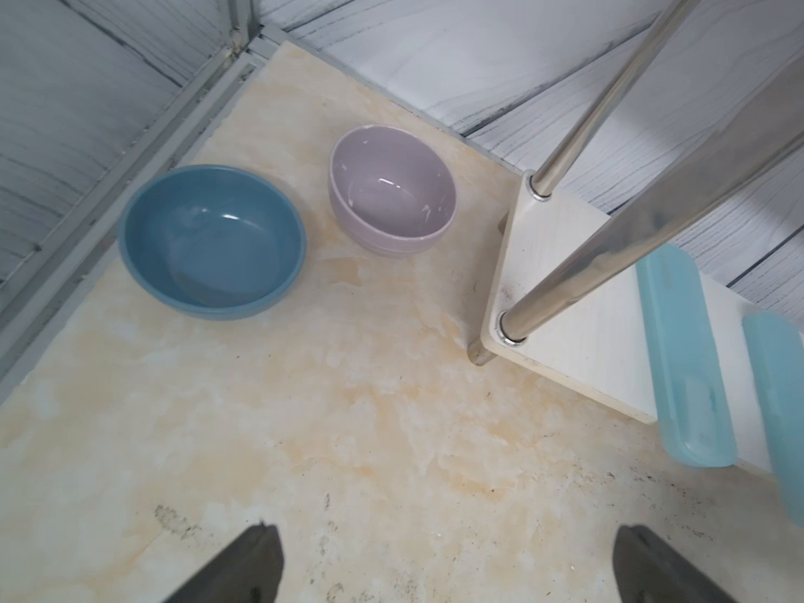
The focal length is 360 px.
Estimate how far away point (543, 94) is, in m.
0.411
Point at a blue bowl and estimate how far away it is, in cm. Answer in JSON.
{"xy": [210, 228], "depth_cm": 29.1}
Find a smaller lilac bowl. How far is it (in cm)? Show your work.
Pixel: (393, 188)
Edge pixels: (392, 127), (392, 255)
Apparent size = 255 - 127 = 128 px
Real size ≈ 11.6 cm
Distance from the camera = focal length × real size / apparent size = 360 × 11.6 / 128 = 32.6 cm
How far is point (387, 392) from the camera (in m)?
0.308
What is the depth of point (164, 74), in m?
0.349
